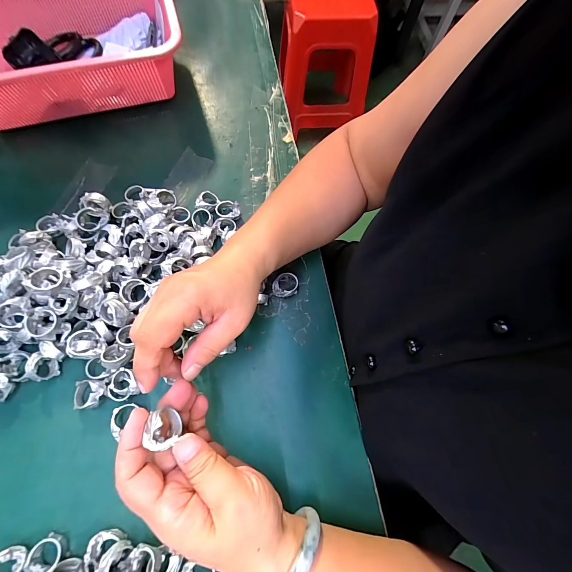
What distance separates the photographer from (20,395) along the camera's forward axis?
0.279m

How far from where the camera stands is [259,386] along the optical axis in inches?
11.28

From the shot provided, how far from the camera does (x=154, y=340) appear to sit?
0.616ft

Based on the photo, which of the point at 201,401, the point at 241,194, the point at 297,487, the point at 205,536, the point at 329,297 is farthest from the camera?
the point at 241,194

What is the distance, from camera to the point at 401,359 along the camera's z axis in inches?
7.72

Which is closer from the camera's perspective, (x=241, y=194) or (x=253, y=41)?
(x=241, y=194)

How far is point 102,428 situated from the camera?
0.890 ft

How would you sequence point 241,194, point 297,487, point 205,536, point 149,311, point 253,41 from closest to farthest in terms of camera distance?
point 205,536 < point 149,311 < point 297,487 < point 241,194 < point 253,41

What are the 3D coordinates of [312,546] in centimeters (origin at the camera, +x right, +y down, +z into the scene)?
(1.7, 17.0, 18.9)

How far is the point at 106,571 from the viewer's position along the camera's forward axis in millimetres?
218

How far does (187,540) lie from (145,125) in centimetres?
45.3

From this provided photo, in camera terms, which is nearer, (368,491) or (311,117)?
(368,491)

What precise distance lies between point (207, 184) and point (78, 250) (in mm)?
164

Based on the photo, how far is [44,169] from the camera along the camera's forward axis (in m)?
0.369

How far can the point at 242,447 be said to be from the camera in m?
0.262

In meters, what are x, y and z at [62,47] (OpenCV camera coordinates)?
(-0.325, -0.347, 0.422)

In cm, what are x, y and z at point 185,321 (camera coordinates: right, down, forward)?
(-6.8, 2.4, 19.7)

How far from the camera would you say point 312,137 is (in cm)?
132.6

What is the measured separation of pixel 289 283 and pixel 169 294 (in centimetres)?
15.3

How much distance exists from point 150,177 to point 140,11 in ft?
0.885

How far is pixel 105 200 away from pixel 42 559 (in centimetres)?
32.7

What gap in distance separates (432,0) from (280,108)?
70.79 inches

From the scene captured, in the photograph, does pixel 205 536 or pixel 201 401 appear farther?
pixel 201 401
